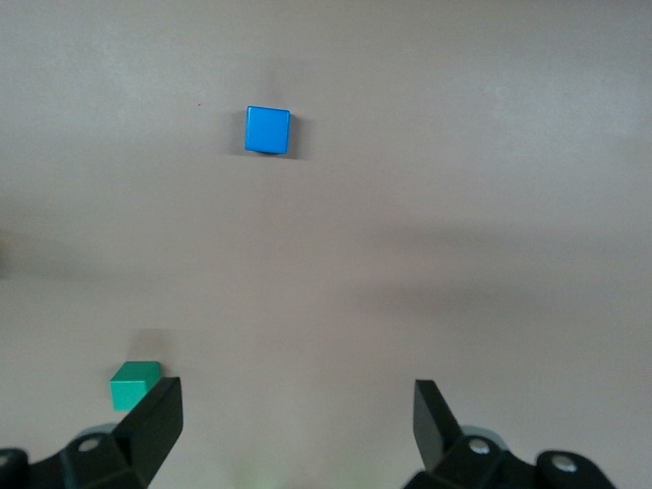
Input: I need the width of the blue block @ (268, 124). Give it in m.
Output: Approx. 0.049 metres.
